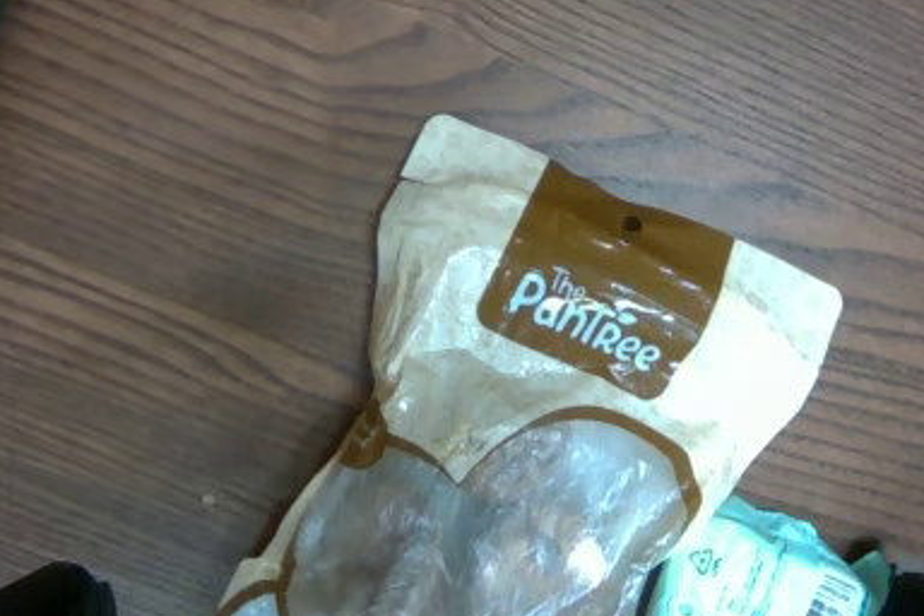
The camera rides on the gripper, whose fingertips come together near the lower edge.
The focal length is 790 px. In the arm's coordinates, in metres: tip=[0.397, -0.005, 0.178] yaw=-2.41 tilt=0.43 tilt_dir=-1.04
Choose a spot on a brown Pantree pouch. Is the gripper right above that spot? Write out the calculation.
Brown Pantree pouch: at (602, 342)
Where the gripper would land: (435, 425)
Gap right in the picture: about 0.054 m
Gap up in the picture: about 0.026 m
Picture right, in the arm's axes = (cos(yaw), sin(yaw)) = (cos(-2.41), sin(-2.41)) = (-0.744, -0.668)
Picture up, in the arm's axes = (-sin(yaw), cos(yaw)) = (0.668, -0.744)
Move = gap right * picture right + gap up * picture up = 0.054 * (-0.744, -0.668) + 0.026 * (0.668, -0.744) = (-0.023, -0.055) m
New position = tip + move = (0.397, -0.005) + (-0.023, -0.055) = (0.374, -0.060) m
Length of the move = sqrt((-0.023)^2 + (-0.055)^2) = 0.060 m
Lined up (within 0.02 m)? 0.060 >= 0.02, so no
